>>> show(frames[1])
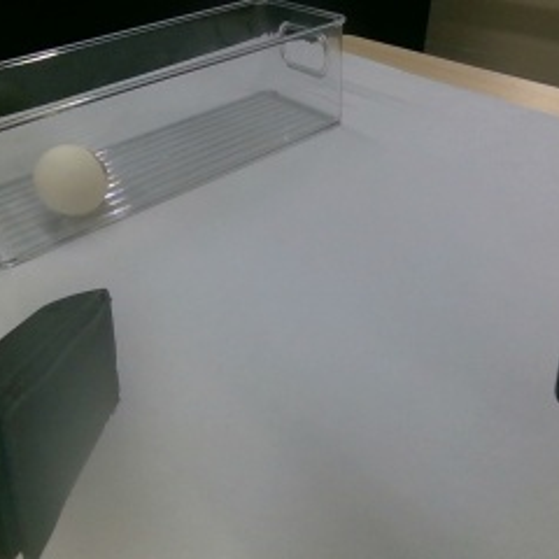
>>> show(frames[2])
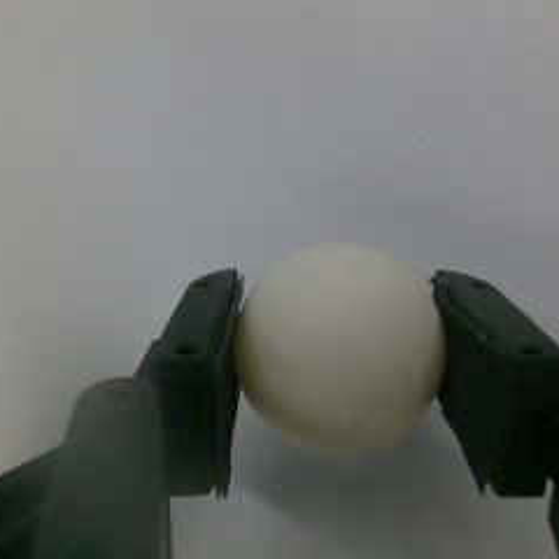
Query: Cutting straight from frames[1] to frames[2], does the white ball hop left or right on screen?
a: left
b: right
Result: b
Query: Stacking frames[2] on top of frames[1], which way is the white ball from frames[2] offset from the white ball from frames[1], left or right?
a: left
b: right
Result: b
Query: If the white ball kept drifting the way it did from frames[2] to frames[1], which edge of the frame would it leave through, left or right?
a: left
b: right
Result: a
